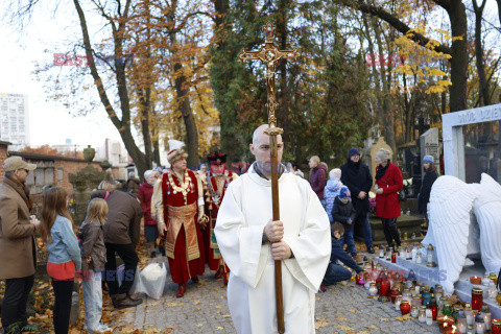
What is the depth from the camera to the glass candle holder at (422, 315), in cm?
443.9
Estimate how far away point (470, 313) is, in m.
4.027
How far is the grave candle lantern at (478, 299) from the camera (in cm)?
419.5
